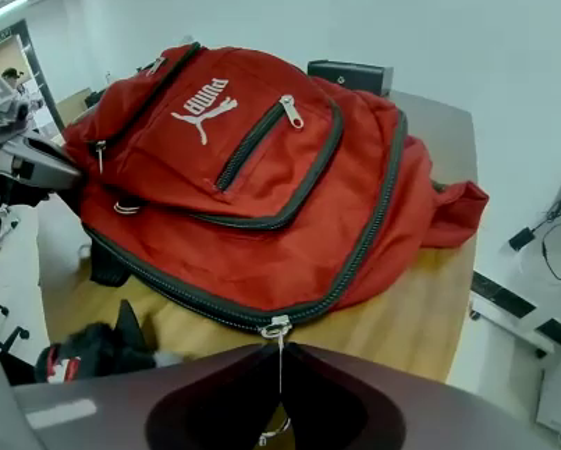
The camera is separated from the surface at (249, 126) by 20.3 cm.
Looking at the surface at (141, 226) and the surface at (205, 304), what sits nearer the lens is the surface at (205, 304).
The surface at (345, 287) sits 12.9 cm from the camera.
